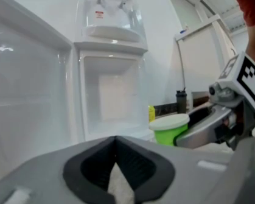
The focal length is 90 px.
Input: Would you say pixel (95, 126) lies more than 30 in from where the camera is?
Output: no
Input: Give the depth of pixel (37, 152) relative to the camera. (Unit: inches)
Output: 5.0 in
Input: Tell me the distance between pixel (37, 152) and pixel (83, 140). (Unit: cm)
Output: 15.0 cm
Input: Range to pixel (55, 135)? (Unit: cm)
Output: 18.7 cm
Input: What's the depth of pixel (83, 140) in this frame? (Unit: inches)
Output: 10.7 in
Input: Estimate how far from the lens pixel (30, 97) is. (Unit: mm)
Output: 123 mm
